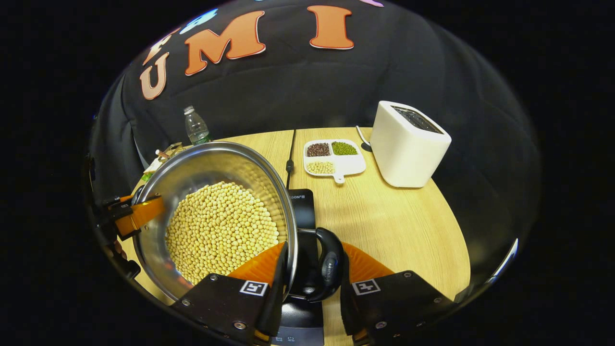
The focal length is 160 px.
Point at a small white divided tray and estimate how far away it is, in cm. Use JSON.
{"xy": [349, 164], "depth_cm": 40.4}
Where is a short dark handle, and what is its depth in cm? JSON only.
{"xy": [332, 256], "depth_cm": 11.2}
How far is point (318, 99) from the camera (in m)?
0.562
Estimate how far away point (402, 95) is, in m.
0.529
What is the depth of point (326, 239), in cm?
13.3
